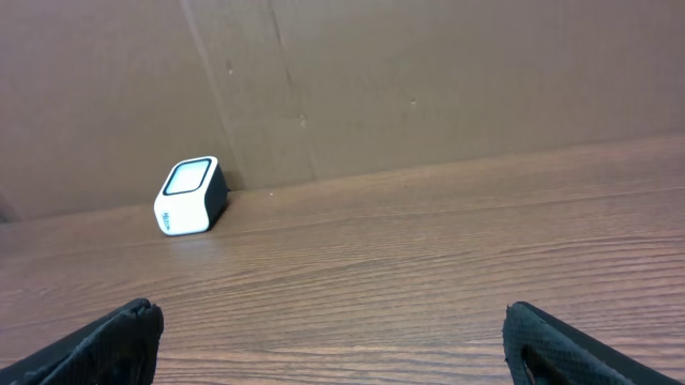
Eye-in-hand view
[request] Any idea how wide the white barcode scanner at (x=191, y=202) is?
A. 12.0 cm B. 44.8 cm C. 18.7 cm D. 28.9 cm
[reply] A
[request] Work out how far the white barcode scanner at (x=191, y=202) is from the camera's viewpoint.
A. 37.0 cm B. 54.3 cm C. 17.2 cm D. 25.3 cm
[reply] B
